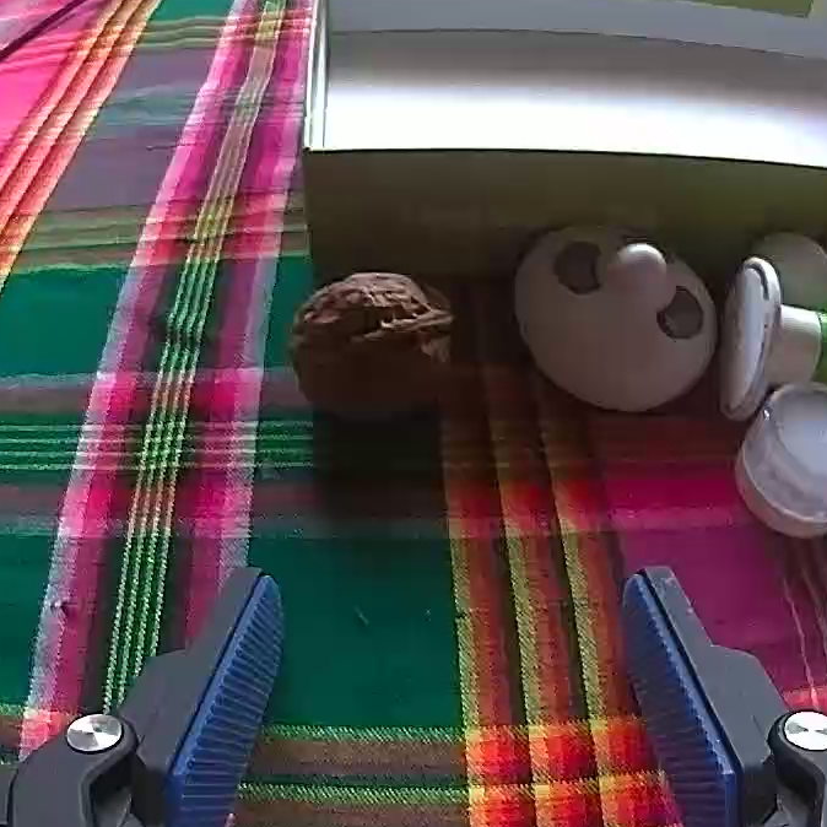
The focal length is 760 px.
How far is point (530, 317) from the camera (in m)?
0.155
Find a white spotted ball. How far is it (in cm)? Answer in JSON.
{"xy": [615, 318], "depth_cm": 15.0}
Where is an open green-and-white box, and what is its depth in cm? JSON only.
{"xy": [572, 196], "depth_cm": 16.3}
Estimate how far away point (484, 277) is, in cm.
18.1
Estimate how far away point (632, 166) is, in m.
0.157
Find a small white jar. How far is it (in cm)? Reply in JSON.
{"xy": [806, 460], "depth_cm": 12.9}
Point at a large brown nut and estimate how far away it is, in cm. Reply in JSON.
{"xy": [371, 338], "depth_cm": 13.5}
